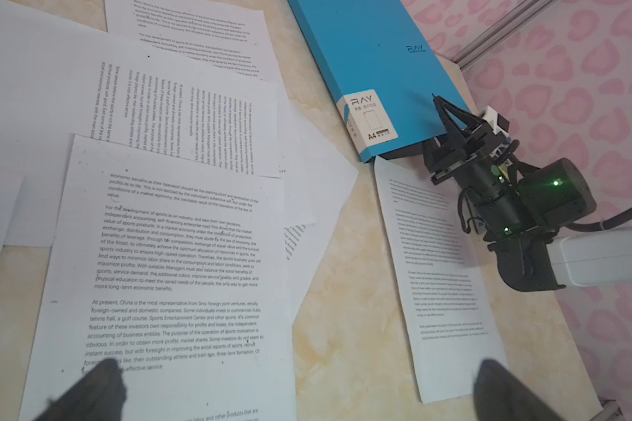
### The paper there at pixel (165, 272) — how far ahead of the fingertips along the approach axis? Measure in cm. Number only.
18.3

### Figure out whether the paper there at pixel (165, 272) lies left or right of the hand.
left

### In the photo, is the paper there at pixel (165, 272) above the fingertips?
yes

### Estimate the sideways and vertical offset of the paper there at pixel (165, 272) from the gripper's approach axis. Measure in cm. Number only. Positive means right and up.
[-10.8, -12.4]

